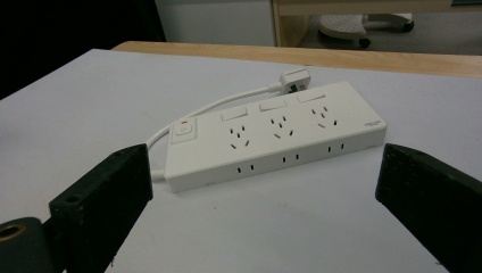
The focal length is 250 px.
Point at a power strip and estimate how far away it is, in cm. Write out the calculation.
Location: (298, 127)
Edge pixels: (167, 158), (373, 110)
Size in pixels = √((373 − 167)² + (158 − 110)²) = 212 px
Physical size ≈ 20.9 cm
Distance = focal length × physical size ÷ size in pixels = 250 × 20.9 ÷ 212 = 24.6 cm
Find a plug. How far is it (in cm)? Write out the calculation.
Location: (294, 79)
Edge pixels: (281, 83), (310, 77)
Size in pixels = √((310 − 281)² + (83 − 77)²) = 30 px
Physical size ≈ 3.6 cm
Distance = focal length × physical size ÷ size in pixels = 250 × 3.6 ÷ 30 = 30.0 cm
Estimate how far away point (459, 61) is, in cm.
34.8
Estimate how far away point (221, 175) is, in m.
0.237
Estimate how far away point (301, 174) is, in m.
0.234
